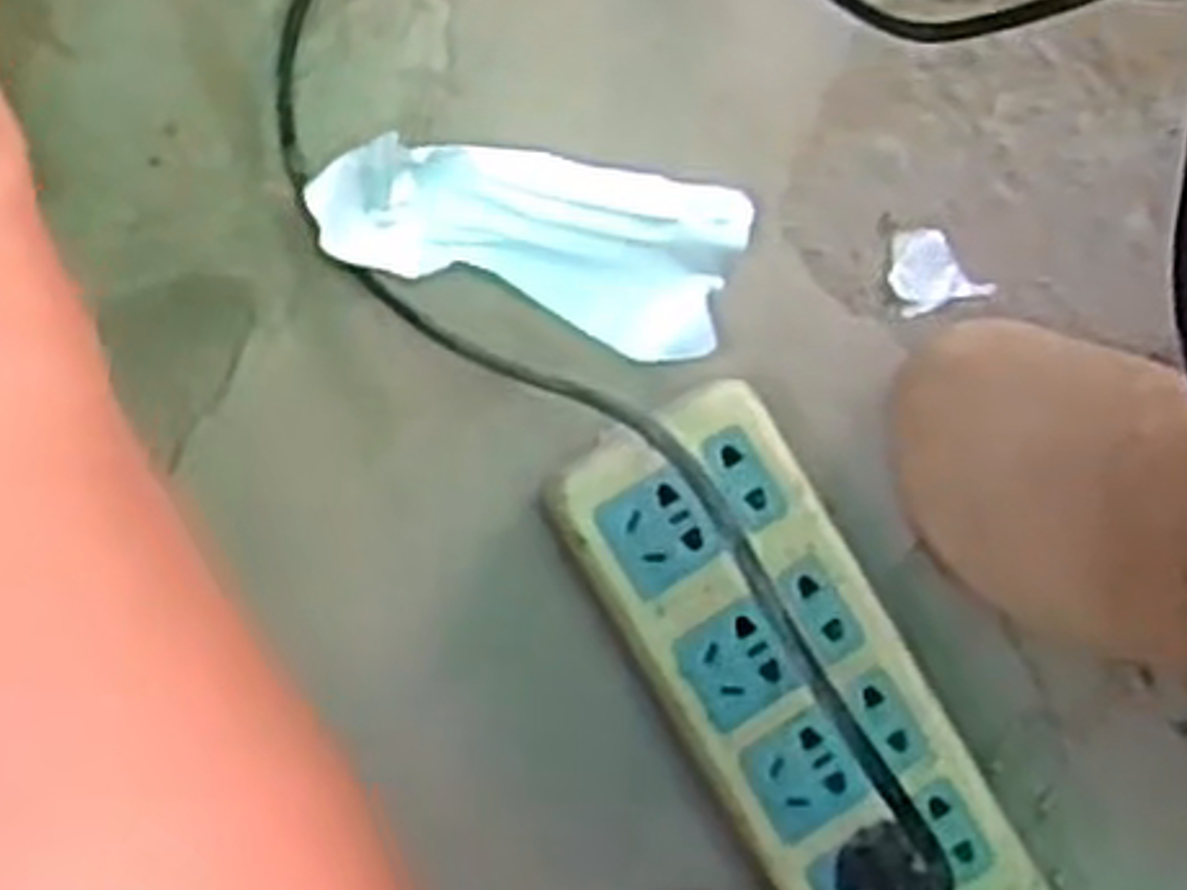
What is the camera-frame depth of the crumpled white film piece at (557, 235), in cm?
63.8
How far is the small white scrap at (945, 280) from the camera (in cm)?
66.3
